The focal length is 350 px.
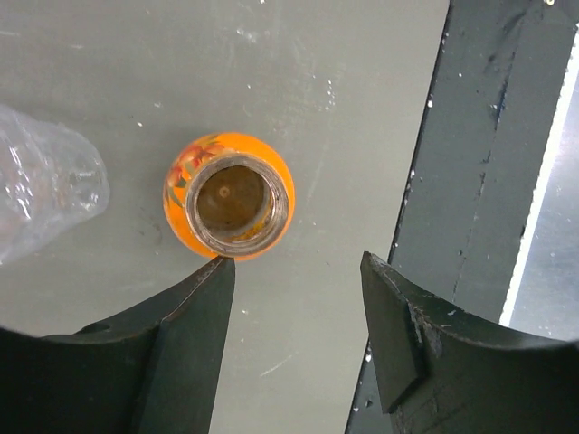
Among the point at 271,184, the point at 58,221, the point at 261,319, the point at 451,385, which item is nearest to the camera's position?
the point at 451,385

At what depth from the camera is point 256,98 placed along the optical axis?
234 millimetres

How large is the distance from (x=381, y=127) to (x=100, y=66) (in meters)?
0.188

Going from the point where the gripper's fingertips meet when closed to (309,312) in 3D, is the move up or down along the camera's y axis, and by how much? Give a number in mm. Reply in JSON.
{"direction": "down", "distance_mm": 51}

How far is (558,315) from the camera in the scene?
0.317 meters

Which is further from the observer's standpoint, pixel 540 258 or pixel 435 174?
pixel 540 258

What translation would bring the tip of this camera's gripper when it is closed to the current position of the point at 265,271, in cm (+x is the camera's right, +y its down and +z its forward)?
(-2.1, 1.9, 10.2)

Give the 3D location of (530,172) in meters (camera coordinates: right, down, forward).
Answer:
(0.196, -0.038, 0.290)

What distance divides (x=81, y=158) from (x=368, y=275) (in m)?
0.185

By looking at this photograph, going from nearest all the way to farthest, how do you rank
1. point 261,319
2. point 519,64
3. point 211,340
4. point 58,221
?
point 211,340 → point 58,221 → point 261,319 → point 519,64

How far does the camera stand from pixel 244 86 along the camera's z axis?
0.231 meters

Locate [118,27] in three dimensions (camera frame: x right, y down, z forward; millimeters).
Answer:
(-105, -114, 209)

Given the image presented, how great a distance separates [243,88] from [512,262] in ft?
0.849

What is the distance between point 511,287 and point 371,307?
234 mm

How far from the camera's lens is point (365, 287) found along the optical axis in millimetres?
143

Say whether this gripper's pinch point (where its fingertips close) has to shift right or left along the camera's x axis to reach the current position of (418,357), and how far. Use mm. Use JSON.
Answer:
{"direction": "right", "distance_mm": 27}

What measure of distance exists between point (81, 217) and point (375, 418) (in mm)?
268

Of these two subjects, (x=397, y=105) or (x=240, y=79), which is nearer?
(x=240, y=79)

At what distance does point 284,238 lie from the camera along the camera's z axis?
0.251 meters

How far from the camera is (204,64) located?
223 millimetres

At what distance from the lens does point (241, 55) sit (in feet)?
0.748

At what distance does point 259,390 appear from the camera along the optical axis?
0.261m

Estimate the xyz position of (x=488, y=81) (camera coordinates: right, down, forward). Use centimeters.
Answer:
(15.2, -10.6, 27.2)

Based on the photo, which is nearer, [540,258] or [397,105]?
[397,105]

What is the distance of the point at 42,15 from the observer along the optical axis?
19.9cm

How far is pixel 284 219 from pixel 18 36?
191 mm

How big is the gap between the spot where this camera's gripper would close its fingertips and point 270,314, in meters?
0.120
